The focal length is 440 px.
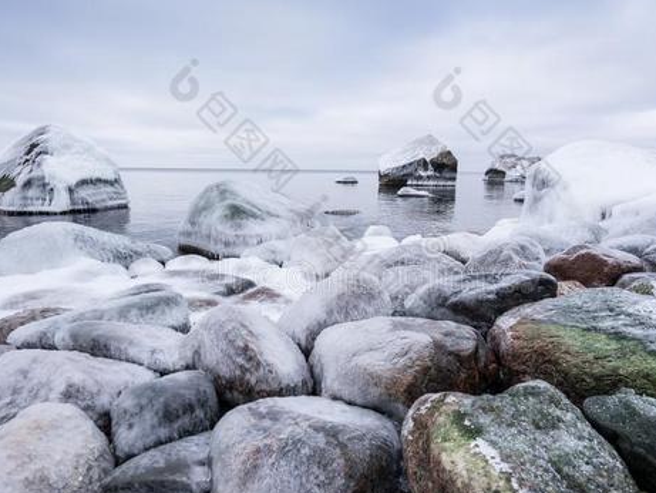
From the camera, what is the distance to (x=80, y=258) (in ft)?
32.3

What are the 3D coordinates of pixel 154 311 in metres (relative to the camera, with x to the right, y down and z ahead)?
(-2.16, 0.82, 5.64)

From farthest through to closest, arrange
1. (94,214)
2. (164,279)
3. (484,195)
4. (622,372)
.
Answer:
(484,195) > (94,214) > (164,279) > (622,372)

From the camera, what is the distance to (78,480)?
2901mm

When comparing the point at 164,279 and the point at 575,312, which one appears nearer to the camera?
the point at 575,312

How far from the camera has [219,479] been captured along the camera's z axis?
9.19 ft

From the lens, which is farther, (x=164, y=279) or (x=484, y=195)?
(x=484, y=195)

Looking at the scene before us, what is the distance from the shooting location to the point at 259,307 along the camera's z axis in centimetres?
696

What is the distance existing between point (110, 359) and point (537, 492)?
3.84 m

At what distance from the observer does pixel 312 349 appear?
4.56 m

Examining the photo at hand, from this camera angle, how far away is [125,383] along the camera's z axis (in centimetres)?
398

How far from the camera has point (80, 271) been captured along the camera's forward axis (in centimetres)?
908

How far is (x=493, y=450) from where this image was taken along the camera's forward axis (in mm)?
2199

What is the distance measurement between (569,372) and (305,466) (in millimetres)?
2116

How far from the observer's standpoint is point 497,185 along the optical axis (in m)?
63.6

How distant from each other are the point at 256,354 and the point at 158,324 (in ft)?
7.32

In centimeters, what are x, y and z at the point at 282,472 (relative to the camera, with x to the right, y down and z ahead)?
(-27, 138, 268)

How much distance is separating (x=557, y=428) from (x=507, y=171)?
78.7 m

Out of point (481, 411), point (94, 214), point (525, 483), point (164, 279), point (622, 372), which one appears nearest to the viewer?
point (525, 483)

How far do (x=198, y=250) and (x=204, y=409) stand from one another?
9792mm

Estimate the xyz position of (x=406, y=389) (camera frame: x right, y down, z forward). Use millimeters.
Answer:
(612, 1113, 3341)

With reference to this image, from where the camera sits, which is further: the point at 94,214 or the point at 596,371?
the point at 94,214

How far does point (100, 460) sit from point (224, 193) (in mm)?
10554
